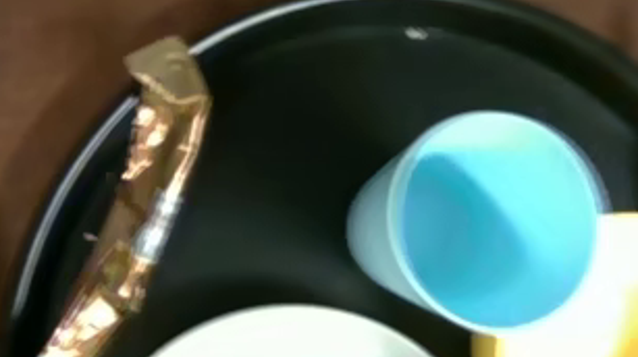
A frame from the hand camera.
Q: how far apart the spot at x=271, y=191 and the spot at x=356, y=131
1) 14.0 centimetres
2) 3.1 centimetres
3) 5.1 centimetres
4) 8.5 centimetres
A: 3)
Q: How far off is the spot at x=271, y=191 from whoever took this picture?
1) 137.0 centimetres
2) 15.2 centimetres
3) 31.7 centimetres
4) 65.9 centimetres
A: 3)
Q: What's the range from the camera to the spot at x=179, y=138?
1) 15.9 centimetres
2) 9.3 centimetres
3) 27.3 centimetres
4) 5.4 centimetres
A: 3)
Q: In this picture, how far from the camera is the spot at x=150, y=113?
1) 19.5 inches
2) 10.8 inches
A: 2)
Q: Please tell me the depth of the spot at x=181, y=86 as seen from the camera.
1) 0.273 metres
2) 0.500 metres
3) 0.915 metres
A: 1)
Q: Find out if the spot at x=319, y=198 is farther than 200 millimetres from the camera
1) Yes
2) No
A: 1)
